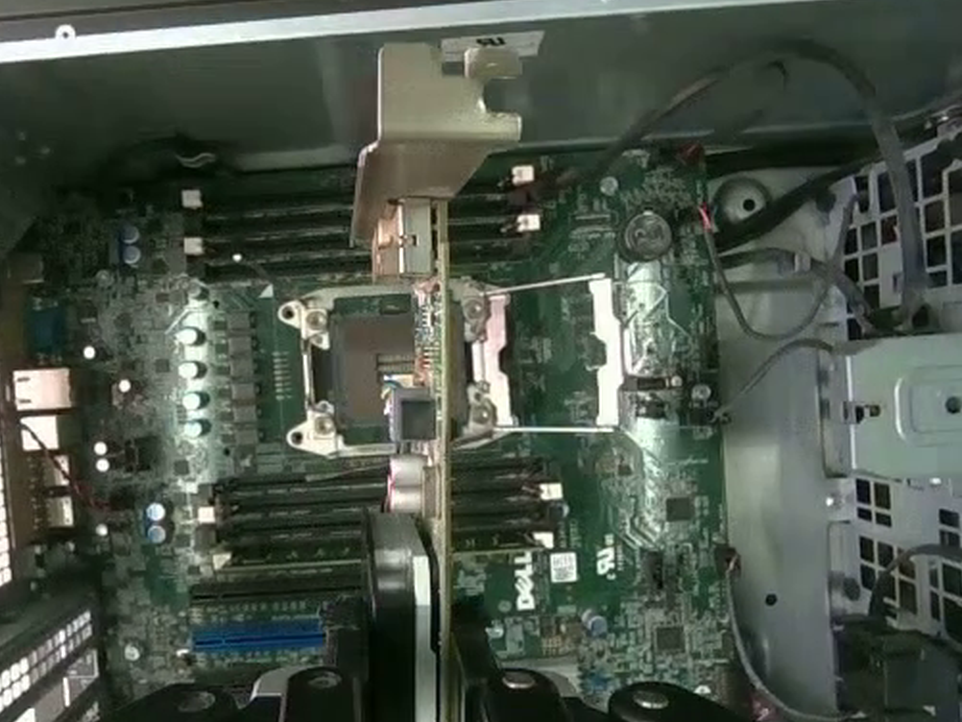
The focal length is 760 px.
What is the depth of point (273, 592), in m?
0.339
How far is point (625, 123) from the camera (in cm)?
31.0
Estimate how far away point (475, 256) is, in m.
0.336
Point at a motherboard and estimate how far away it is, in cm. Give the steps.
Position in the image: (258, 381)
Edge pixels: (65, 453), (713, 422)
Size in pixels = √((713 - 65)² + (453 - 422)²) = 649 px
Physical size ≈ 28.8 cm
Distance = focal length × physical size / size in pixels = 760 × 28.8 / 649 = 33.7 cm
